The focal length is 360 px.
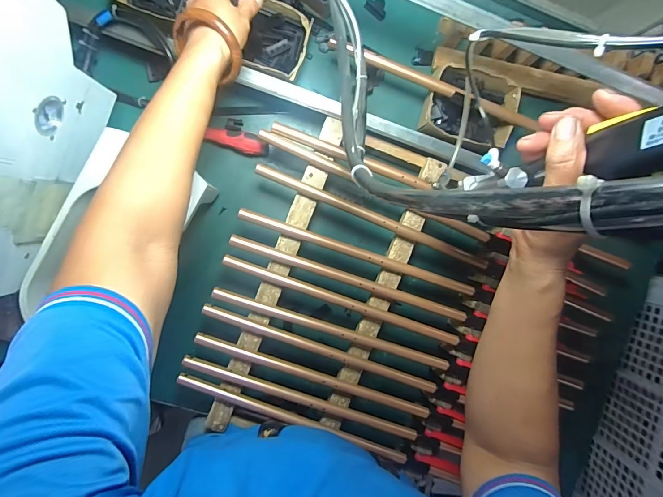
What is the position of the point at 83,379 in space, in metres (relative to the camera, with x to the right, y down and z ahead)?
(-0.142, 0.075, 0.206)

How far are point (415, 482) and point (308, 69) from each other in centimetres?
69.2

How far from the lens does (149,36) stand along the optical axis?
1.612ft

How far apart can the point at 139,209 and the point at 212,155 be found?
27.6 centimetres

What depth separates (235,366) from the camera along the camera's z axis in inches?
21.36

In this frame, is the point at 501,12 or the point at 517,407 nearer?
the point at 517,407

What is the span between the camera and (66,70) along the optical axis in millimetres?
420

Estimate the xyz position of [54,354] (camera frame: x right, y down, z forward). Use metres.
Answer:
(-0.162, 0.062, 0.210)

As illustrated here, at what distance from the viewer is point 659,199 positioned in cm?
11.0

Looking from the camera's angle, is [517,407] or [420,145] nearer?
[517,407]

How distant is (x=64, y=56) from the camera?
0.411 meters

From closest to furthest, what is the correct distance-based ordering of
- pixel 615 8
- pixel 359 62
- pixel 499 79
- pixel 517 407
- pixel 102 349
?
pixel 102 349
pixel 517 407
pixel 359 62
pixel 499 79
pixel 615 8

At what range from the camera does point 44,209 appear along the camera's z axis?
0.471 metres

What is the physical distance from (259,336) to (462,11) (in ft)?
1.678

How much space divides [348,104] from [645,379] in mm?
792

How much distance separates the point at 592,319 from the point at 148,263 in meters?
0.715

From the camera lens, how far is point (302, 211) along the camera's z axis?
52.8cm

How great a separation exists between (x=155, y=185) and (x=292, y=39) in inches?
13.78

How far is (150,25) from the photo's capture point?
1.607 feet

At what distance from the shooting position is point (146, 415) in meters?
0.249

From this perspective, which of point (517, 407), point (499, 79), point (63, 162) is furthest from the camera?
point (499, 79)

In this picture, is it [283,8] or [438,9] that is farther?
[283,8]

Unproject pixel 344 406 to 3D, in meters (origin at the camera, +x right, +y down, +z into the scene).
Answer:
(0.020, 0.250, 0.565)
